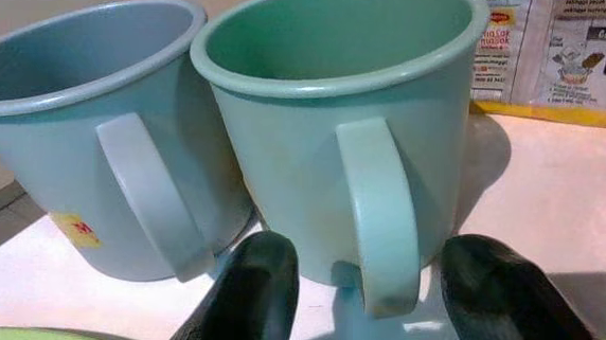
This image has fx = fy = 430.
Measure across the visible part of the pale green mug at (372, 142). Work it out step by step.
Real size ≈ 7.1 cm
Endpoints: (222, 117), (462, 157)
Size in pixels = √((462 - 222)² + (157 - 117)²) = 243 px
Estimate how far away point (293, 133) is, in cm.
10.2
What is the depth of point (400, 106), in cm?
9.8
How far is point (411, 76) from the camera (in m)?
0.094
